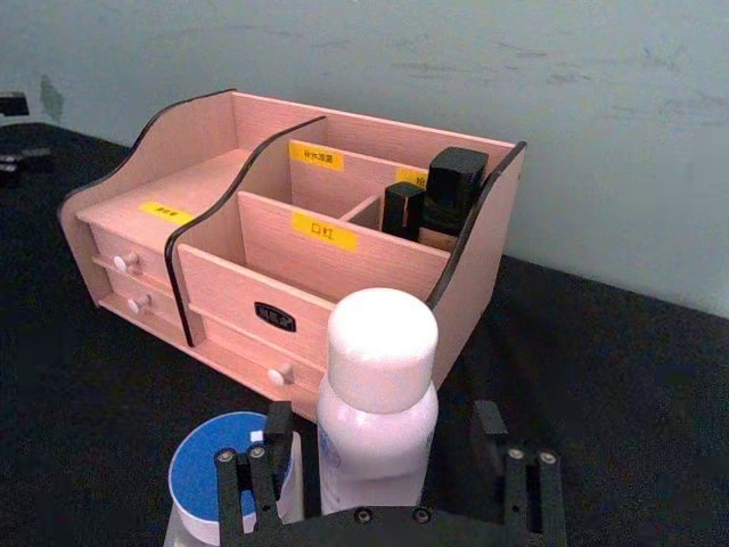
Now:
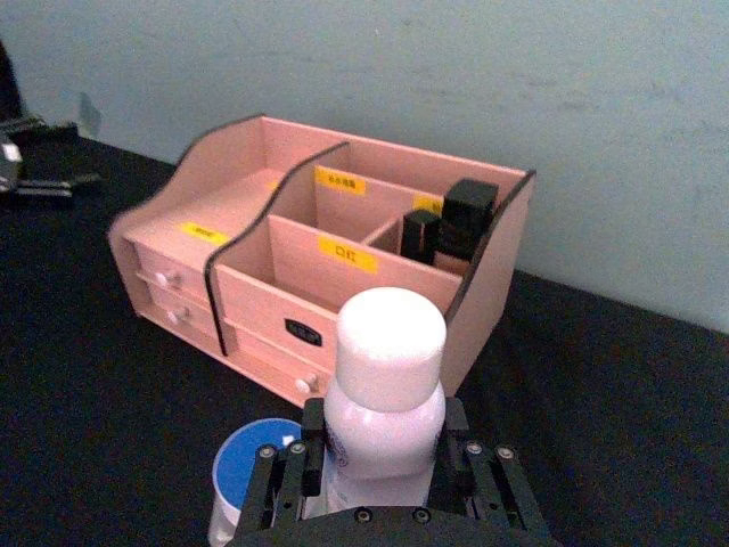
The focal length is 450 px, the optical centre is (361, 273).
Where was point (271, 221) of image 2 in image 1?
[241, 198]
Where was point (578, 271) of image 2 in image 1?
[567, 254]
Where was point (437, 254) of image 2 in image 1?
[423, 230]
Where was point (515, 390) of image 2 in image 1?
[506, 377]
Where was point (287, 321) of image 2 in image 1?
[258, 306]
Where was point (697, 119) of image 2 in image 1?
[694, 88]
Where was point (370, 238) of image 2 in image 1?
[349, 214]
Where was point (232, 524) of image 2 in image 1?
[193, 535]
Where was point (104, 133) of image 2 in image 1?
[66, 119]
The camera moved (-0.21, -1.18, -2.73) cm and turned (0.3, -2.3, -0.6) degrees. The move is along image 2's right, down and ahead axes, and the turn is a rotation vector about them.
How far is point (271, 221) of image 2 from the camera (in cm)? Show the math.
Same point in image 1: (241, 198)
Lens distortion: small
With the camera's turn undone = (241, 198) rotated by (-0.3, 2.3, 0.6) degrees = (261, 200)
Shift in y = 200 - 221 = -21 px
Pixels from centre = 200 - 273 = -73 px
Depth = (focal length * move down - pixels from centre * move ahead) / shift = (450 * (-1.18) - (-73) * (-2.73)) / (-21) = (-531 - 199.29) / (-21) = -730.29 / (-21) = 34.8 cm
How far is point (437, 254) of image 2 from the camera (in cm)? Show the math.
Same point in image 1: (423, 230)
Lens distortion: small
With the camera's turn undone = (423, 230) rotated by (-0.3, 2.3, 0.6) degrees = (442, 233)
Shift in y = 233 - 254 = -21 px
Pixels from centre = 233 - 273 = -40 px
Depth = (focal length * move down - pixels from centre * move ahead) / shift = (450 * (-1.18) - (-40) * (-2.73)) / (-21) = (-531 - 109.2) / (-21) = -640.2 / (-21) = 30.5 cm
